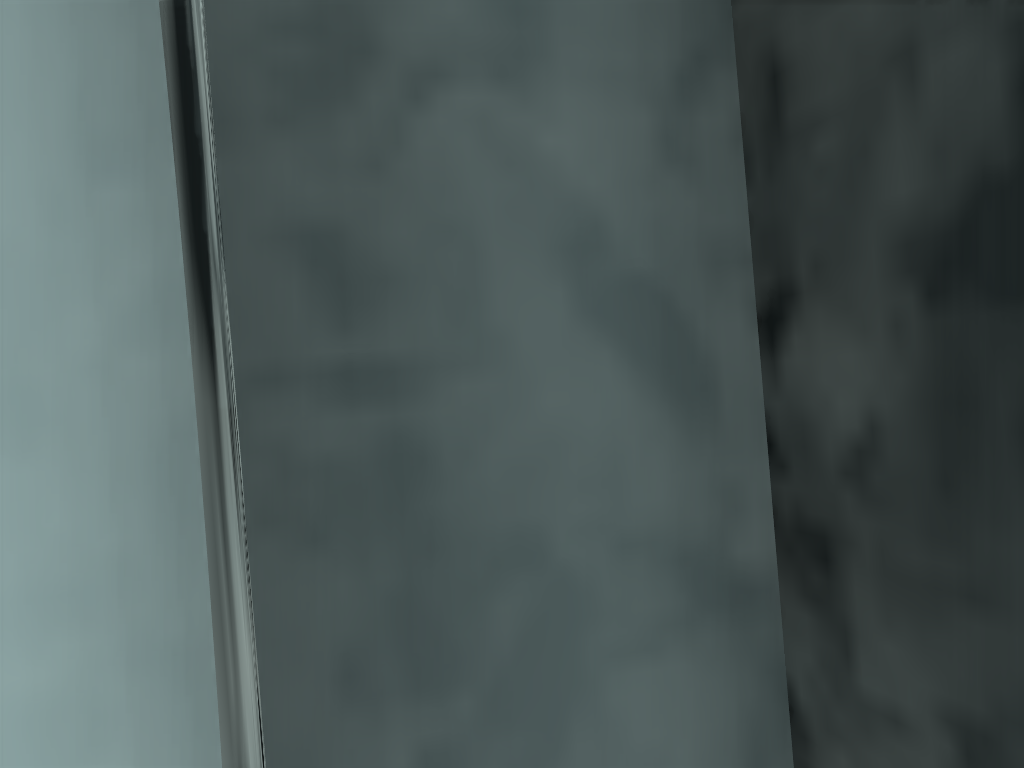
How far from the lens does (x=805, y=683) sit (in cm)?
18.3

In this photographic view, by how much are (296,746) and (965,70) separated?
14.8 cm

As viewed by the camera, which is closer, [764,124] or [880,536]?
[880,536]

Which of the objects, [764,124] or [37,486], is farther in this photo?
[764,124]

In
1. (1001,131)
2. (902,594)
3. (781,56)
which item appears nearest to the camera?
(1001,131)

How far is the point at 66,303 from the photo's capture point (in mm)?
155

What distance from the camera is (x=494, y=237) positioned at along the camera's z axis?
175 mm

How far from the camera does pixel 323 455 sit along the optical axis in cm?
16.6

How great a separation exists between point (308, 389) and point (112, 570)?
1.70 inches

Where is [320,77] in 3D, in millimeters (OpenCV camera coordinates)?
(-33, -54, 167)

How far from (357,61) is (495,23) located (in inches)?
1.06

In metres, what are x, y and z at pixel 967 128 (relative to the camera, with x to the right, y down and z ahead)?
(0.063, -0.035, 0.132)

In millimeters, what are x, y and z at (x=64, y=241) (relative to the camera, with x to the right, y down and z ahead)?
(-73, -23, 156)

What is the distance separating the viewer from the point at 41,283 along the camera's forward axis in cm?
15.5

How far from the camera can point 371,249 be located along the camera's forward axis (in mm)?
169

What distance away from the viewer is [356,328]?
168mm

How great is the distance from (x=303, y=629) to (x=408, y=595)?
1.9 centimetres

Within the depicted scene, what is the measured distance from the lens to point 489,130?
6.91 inches

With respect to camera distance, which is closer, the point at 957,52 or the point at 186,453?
the point at 957,52

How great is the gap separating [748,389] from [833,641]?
4.9 centimetres

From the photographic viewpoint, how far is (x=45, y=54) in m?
0.155

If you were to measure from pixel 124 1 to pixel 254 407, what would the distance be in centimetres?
7.1

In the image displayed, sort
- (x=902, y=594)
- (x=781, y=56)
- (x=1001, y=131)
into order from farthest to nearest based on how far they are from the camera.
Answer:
1. (x=781, y=56)
2. (x=902, y=594)
3. (x=1001, y=131)
